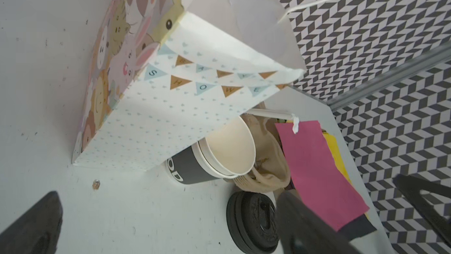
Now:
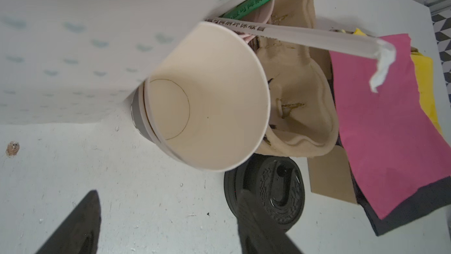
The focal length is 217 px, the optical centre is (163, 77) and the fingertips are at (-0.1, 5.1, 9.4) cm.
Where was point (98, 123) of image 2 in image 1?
[146, 170]
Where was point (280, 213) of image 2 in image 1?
[267, 234]
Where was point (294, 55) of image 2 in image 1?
[258, 128]
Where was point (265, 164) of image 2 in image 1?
[252, 200]
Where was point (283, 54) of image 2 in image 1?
[252, 127]
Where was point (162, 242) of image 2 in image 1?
out of view
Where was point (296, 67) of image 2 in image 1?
[261, 135]
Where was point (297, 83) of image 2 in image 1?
[262, 146]
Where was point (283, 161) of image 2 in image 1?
[263, 198]
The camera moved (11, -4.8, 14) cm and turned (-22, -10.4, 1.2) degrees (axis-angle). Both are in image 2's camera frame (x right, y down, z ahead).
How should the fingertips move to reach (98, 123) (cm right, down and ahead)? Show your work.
Same point in image 1: (146, 170)
Lens distortion: small
With the camera's turn undone = (146, 170) rotated by (22, 10.4, -1.2) degrees = (187, 81)
Parallax in x = 187 - 98 = 89 px
Pixels from centre = 187 - 163 = 24 px
Depth = (focal length × move right - pixels from centre × move ahead) / parallax = (217 × 11 - 24 × 14) / 89 = (2387 - 336) / 89 = 2051 / 89 = 23.0 cm
Right of the camera ≈ -6.9 cm
Down from the camera ≈ 4.6 cm
Offset = (right, down, depth) - fingertips = (-6.9, 4.6, 23.0) - (-0.1, 5.1, 9.4) = (-6.8, -0.5, 13.6) cm
Between the fingers? no
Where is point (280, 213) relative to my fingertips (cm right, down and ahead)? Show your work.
Same point in image 1: (267, 234)
Lens distortion: small
With the camera's turn undone = (267, 234) rotated by (22, 10.4, -1.2) degrees = (299, 137)
Parallax in y = 137 - 213 = -76 px
Pixels from centre = 137 - 77 = 60 px
Depth = (focal length × move down - pixels from centre × move ahead) / parallax = (217 × (-4.8) - 60 × 14) / (-76) = (-1041.6 - 840) / (-76) = -1881.6 / (-76) = 24.8 cm
Right of the camera ≈ 13.3 cm
Down from the camera ≈ 14.4 cm
Offset = (right, down, depth) - fingertips = (13.3, 14.4, 24.8) - (-0.1, 5.1, 9.4) = (13.4, 9.3, 15.4) cm
Between the fingers? no
